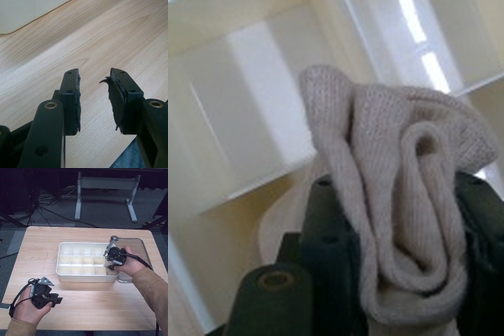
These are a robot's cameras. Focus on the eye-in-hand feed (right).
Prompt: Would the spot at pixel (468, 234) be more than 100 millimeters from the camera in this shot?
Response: no

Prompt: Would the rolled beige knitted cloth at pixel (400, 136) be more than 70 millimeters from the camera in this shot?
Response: yes

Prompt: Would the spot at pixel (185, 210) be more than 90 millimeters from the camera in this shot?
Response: yes

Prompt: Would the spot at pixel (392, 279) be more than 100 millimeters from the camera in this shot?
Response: no

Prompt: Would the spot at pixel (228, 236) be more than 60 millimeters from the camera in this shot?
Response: yes

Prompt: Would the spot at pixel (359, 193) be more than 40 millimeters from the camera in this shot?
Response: yes

